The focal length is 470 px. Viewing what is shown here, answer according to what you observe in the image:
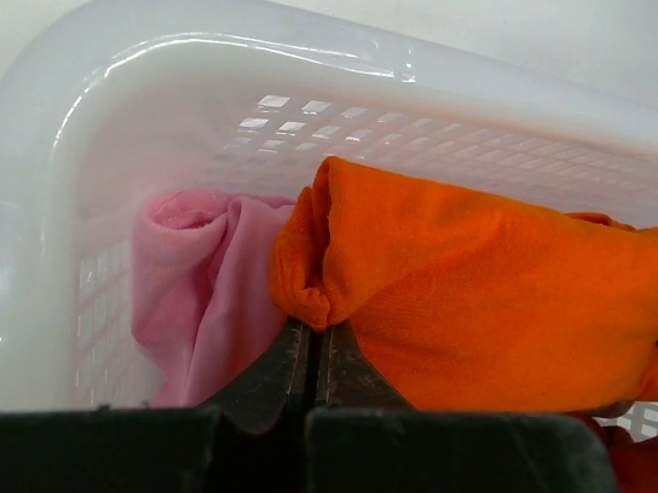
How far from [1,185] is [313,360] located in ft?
0.21

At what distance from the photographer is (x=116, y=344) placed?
13.2 cm

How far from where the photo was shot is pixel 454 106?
11.7 centimetres

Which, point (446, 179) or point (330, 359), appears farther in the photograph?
point (446, 179)

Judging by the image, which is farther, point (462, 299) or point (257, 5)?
point (462, 299)

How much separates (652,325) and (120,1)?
218 mm

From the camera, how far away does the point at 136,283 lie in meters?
0.14

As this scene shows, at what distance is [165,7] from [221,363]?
101 millimetres

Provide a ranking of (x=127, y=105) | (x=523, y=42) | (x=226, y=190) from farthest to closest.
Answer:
(x=523, y=42)
(x=226, y=190)
(x=127, y=105)

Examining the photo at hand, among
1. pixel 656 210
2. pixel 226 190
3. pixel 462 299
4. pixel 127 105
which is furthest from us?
pixel 656 210

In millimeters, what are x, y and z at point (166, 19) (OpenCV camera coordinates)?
(-29, -40, 85)

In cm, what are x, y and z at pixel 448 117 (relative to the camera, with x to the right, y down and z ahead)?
(3.0, -3.3, 12.1)

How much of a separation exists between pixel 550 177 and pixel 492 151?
0.140ft

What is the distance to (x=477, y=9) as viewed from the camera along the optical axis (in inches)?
9.61

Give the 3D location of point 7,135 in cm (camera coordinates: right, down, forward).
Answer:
(-5.1, -1.8, 7.7)

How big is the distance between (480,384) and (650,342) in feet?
0.36

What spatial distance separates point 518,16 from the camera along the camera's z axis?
10.13 inches

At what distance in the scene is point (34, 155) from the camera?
78 millimetres

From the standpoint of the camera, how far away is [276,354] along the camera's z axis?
0.10 metres

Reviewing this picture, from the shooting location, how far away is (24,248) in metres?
0.08

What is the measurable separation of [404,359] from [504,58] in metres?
0.19

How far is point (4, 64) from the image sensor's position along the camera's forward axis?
0.511 ft

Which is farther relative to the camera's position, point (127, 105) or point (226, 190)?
point (226, 190)
